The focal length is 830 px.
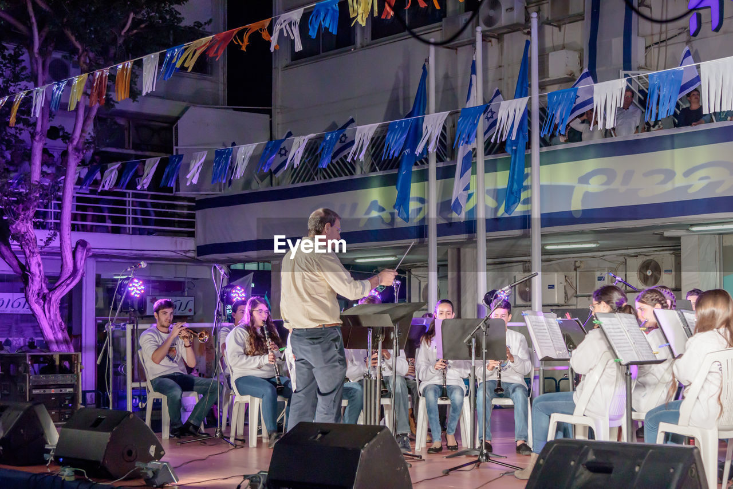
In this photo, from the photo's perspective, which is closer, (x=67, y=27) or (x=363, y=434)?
(x=363, y=434)

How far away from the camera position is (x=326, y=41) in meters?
15.8

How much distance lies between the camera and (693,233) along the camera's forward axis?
37.2 ft

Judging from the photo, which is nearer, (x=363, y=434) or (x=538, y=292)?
(x=363, y=434)

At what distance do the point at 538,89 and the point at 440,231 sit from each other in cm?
272

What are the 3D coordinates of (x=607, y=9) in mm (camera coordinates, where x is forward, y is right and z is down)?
(11664, 3385, -3297)

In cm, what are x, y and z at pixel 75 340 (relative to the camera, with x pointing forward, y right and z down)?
(1513, -529, 175)

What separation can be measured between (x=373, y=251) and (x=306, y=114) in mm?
3252

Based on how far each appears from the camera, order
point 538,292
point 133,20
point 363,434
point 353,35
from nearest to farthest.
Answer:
point 363,434 < point 538,292 < point 133,20 < point 353,35

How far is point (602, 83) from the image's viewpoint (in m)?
7.77

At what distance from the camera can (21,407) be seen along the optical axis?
621cm

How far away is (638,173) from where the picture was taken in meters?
10.6

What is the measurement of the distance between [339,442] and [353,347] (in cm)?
183

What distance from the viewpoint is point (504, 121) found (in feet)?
29.7

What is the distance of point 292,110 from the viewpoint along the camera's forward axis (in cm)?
1612

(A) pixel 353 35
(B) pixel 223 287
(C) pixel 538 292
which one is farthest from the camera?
(A) pixel 353 35

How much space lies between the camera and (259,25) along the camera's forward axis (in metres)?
7.57

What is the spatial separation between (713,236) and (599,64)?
2839 millimetres

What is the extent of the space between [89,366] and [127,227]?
2.61 metres

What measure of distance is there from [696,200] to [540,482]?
25.1ft

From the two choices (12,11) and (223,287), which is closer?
(223,287)

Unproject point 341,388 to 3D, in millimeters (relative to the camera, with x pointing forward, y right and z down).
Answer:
(5363, -164, 929)

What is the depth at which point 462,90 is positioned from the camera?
1359cm
